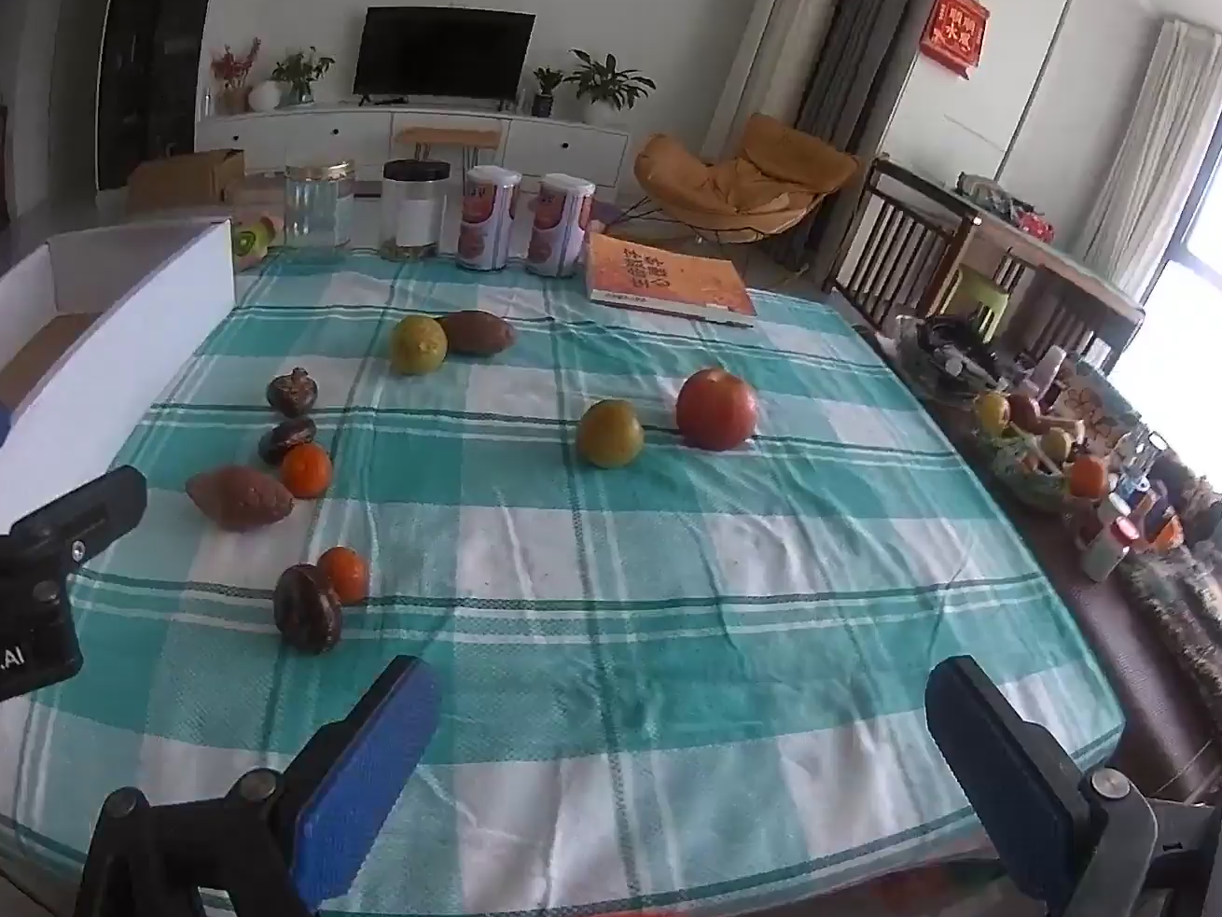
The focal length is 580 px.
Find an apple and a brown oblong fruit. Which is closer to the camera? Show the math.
Apple: pixel (715, 402), depth: about 45.1 cm
Brown oblong fruit: pixel (239, 498), depth: about 26.7 cm
Compare the depths: 26.7 < 45.1
Answer: brown oblong fruit
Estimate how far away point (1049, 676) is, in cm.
38.8
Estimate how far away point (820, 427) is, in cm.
55.6
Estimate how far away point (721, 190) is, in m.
2.044
